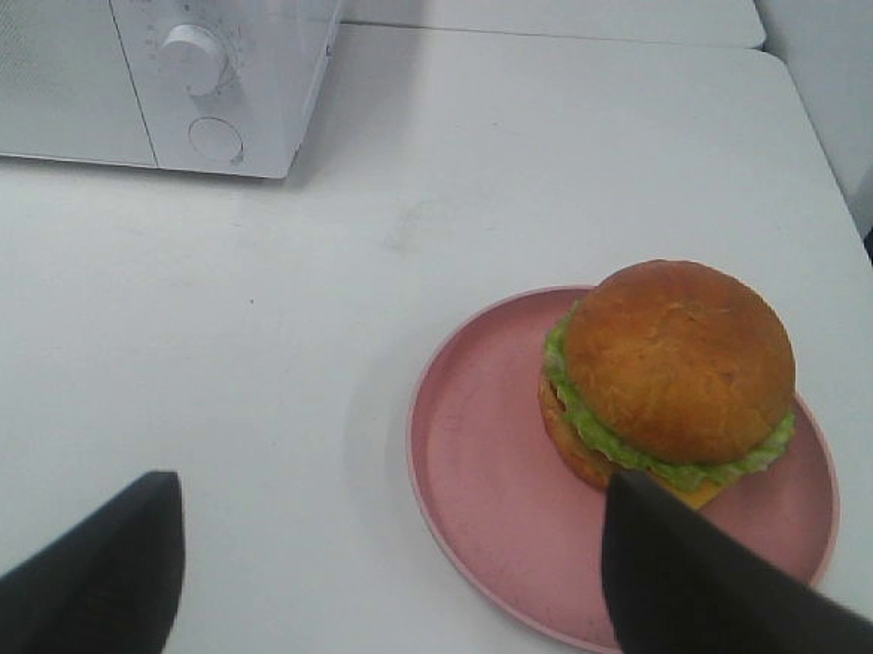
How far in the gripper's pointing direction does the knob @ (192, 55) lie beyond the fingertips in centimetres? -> Ignoring sideways offset, the knob @ (192, 55) is ahead of the fingertips along the tool axis by 36.2 centimeters.
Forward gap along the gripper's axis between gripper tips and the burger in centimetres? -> The along-axis distance from the fingertips to the burger works out to 17.2 centimeters.
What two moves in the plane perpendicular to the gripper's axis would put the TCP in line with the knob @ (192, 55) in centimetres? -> Pointing the fingers straight at the knob @ (192, 55) calls for a shift of 11.0 centimeters to the left and 6.5 centimeters up.
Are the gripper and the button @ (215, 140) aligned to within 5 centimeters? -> Nope
